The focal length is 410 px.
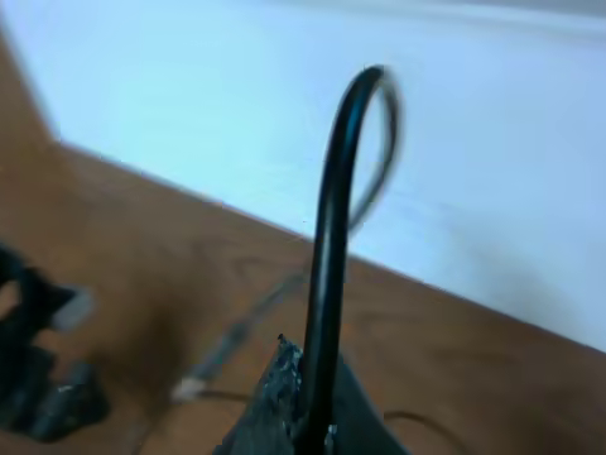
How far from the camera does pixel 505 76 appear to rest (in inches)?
15.10

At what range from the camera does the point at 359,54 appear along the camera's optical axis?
1.473ft

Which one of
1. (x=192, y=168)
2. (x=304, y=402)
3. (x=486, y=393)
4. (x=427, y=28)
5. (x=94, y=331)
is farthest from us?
(x=192, y=168)

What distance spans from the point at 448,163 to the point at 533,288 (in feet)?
0.638

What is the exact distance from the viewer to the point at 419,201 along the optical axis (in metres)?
0.518

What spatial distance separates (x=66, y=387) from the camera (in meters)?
0.353

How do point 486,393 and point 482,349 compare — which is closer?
point 486,393

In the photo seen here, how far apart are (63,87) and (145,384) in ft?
2.136

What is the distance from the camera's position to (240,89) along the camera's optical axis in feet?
1.869

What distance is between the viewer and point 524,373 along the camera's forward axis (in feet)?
1.619

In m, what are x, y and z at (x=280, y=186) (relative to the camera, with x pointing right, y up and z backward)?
(-0.035, 0.065, -0.645)

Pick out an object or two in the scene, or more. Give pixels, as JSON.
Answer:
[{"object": "black cord", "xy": [322, 253]}]

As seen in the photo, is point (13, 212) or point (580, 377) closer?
point (580, 377)

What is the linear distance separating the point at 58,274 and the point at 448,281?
59.1cm

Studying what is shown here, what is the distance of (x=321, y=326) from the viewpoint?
0.073 meters

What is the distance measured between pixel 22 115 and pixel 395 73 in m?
0.839

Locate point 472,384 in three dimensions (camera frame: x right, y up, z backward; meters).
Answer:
(0.201, -0.186, -0.485)

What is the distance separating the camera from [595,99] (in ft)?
1.167
